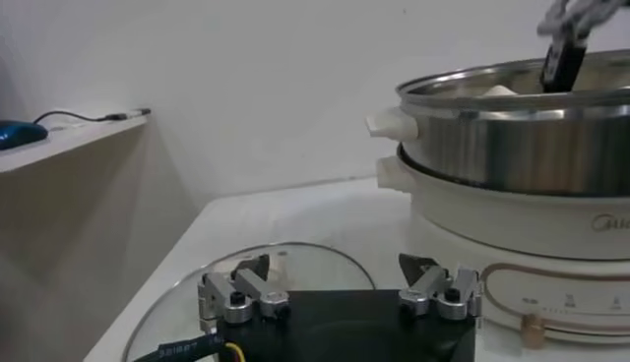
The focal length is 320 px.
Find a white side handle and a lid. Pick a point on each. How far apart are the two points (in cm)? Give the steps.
White side handle: pixel (392, 125), depth ≈ 31.9 cm
Lid: pixel (309, 267), depth ≈ 44.1 cm
Difference across the image ≈ 19.1 cm
Depth difference = 44.1 − 31.9 = 12.2 cm
Total distance = √(difference across the image² + depth difference²) = √(19.1² + 12.2²) = 22.7 cm
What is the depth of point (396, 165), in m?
0.371
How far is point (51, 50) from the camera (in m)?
0.652
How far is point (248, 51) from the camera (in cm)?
63.9
